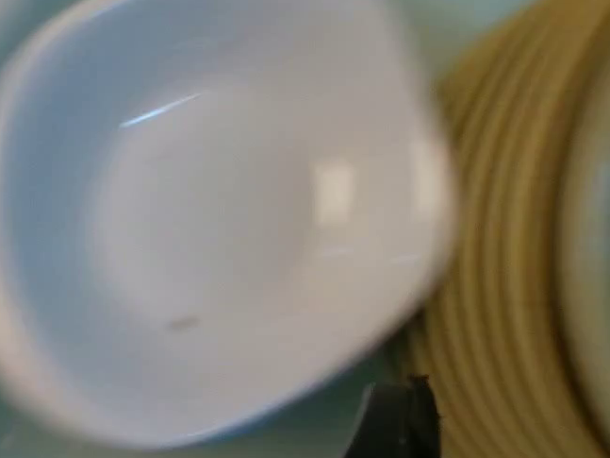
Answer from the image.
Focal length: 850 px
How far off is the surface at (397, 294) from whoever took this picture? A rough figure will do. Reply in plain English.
Roughly 0.25 metres from the viewpoint.

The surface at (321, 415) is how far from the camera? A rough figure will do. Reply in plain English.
I'd estimate 0.36 metres.

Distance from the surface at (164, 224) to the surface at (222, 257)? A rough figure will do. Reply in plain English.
It's about 0.02 metres.

